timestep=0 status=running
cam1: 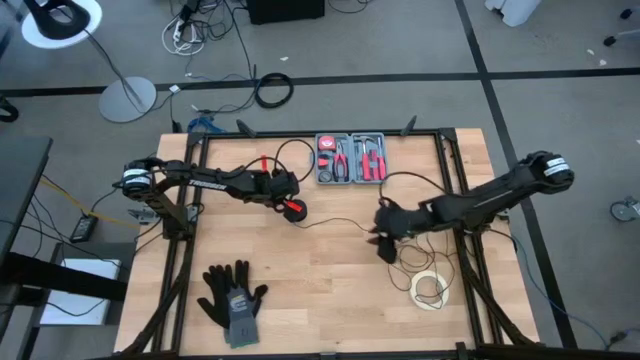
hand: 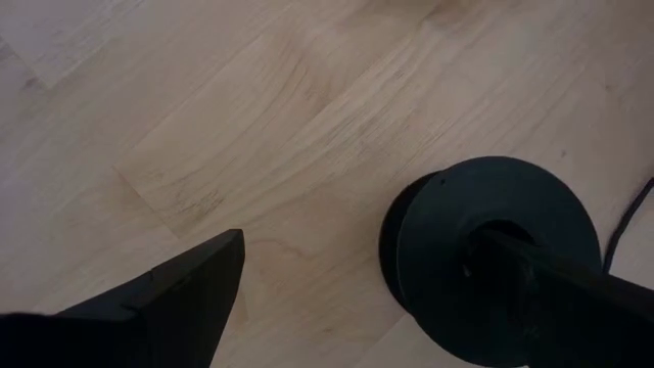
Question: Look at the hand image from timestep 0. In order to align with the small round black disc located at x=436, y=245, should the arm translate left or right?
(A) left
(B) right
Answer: (B) right

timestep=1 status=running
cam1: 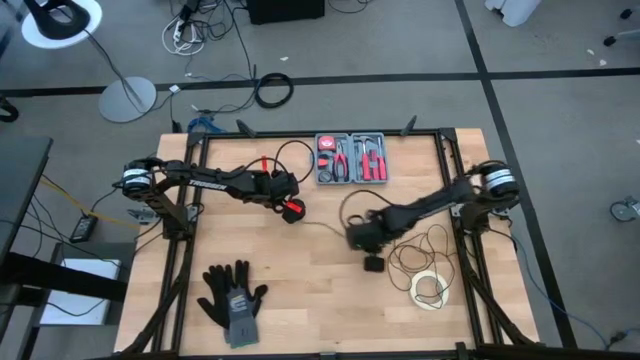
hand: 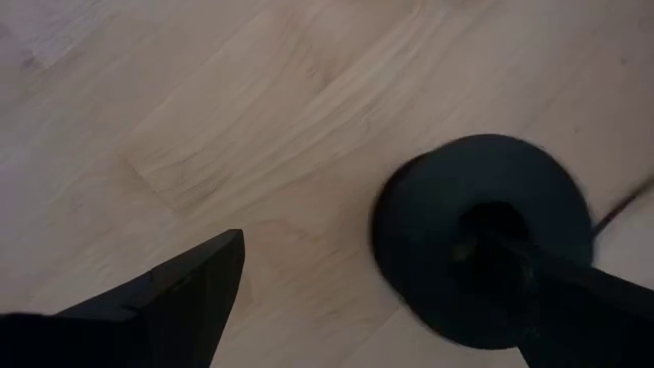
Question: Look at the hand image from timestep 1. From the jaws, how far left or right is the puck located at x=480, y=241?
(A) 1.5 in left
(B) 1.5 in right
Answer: (B) 1.5 in right

